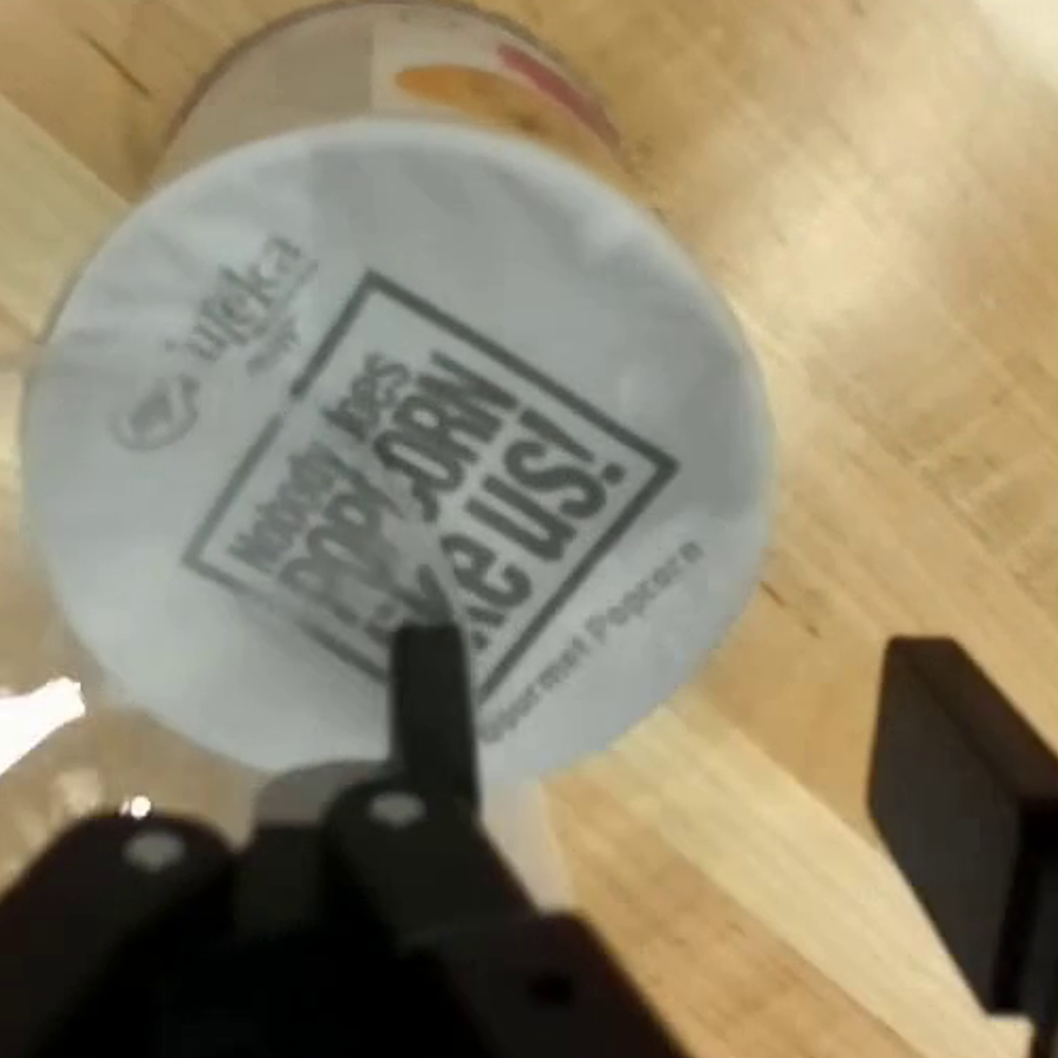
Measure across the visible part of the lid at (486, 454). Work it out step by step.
True size: about 7.4 cm
Endpoints: (29, 422), (769, 474)
Size in the image = sqrt((769 - 29)^2 + (474 - 422)^2) = 742 px
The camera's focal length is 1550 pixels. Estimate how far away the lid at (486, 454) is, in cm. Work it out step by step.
Depth = focal length * true size / size in the image = 1550 * 7.4 / 742 = 15.5 cm
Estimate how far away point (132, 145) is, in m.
0.235
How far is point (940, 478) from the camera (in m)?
0.258
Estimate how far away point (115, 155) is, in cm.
23.6
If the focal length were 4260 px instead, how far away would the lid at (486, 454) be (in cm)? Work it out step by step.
Depth = focal length * true size / size in the image = 4260 * 7.4 / 742 = 42.5 cm
